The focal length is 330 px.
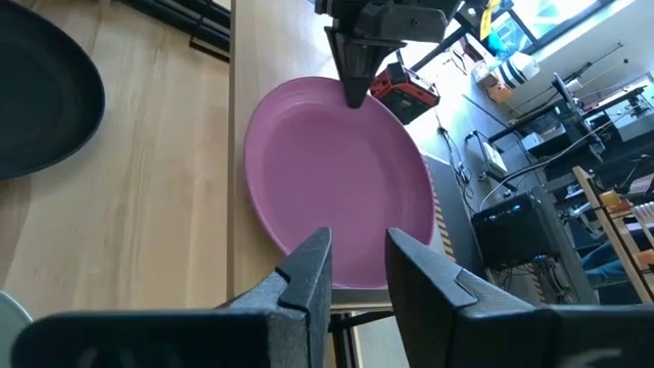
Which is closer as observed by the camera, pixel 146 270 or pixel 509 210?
pixel 146 270

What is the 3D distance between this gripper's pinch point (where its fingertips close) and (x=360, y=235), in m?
0.17

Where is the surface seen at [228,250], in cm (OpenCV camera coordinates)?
(-7.2, 4.6, 23.0)

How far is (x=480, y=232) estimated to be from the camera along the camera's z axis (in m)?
2.91

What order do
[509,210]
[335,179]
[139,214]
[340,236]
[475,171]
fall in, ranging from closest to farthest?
[340,236] < [335,179] < [139,214] < [509,210] < [475,171]

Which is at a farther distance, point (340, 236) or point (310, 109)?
point (310, 109)

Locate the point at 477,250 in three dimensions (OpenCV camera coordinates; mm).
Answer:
(1201, 546, 2738)

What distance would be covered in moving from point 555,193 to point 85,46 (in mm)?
3524

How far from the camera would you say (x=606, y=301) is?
2513 mm

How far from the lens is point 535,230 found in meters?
2.56

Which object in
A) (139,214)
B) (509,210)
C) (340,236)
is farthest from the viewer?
(509,210)

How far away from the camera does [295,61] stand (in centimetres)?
37.2

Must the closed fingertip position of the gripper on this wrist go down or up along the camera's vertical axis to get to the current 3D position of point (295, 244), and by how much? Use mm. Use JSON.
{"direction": "down", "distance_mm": 26}

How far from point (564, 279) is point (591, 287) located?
6.80 inches

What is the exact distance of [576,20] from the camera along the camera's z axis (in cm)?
388.0

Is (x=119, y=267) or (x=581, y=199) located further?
(x=581, y=199)

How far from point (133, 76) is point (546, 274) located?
302.0cm

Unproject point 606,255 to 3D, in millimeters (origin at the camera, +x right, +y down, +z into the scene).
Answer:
(2178, 557, 2611)

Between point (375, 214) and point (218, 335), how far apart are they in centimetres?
27.4

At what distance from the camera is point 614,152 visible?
8.740 ft

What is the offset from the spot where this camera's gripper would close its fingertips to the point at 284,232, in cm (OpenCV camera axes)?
(-4.6, 1.7, 13.8)

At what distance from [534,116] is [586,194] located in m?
1.18

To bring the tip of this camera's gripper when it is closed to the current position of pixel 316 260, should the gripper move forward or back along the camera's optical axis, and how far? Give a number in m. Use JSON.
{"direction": "back", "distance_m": 0.031}

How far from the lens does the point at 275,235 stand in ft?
0.77

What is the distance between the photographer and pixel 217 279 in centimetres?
35.7

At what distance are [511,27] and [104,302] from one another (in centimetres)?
501.1

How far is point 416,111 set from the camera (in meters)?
2.67
